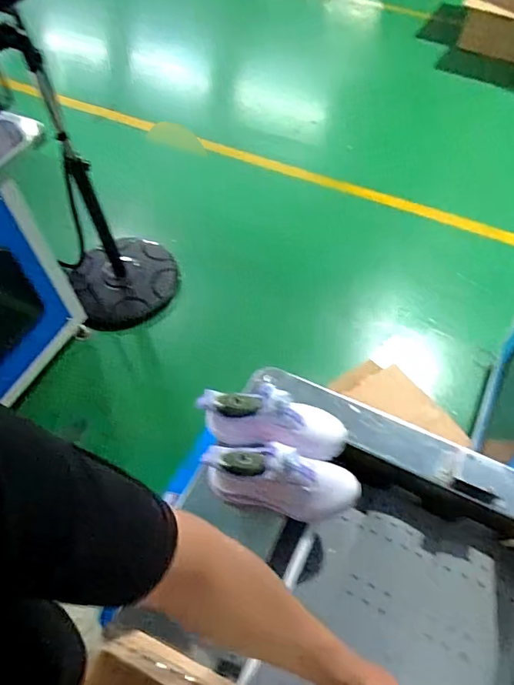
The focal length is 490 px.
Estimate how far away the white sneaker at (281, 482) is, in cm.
71.8
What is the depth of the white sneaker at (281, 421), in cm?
76.5
